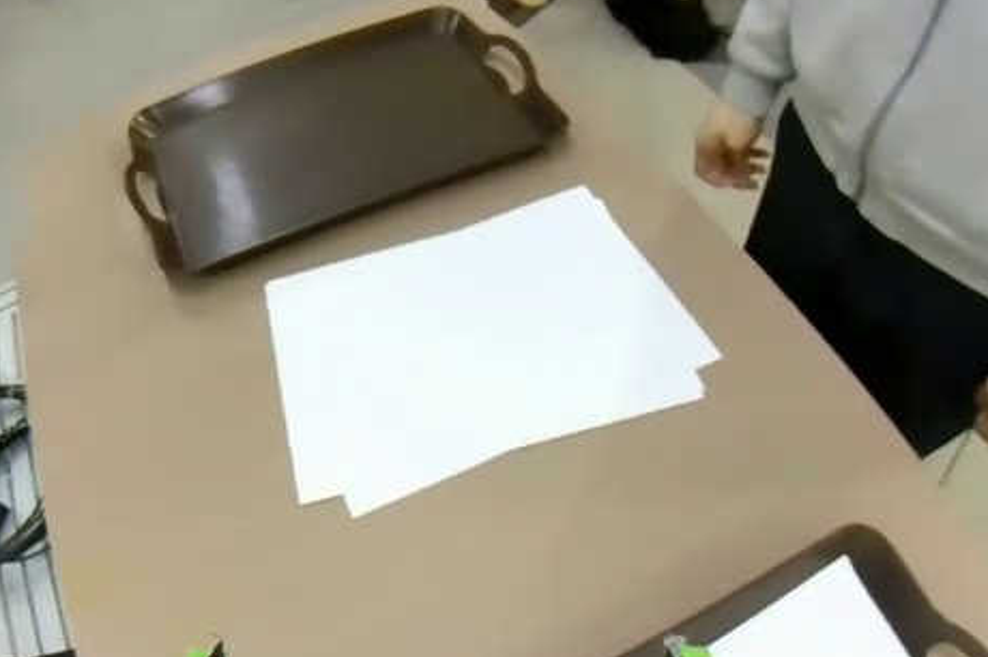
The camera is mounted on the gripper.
how far away is the white paper sheet @ 490,338 from the tray @ 389,110
In mm, please. Tell me briefly.
Roughly 311mm in a straight line.
The white paper sheet @ 490,338: how long in mm? Tell me briefly.
My estimate is 315mm.
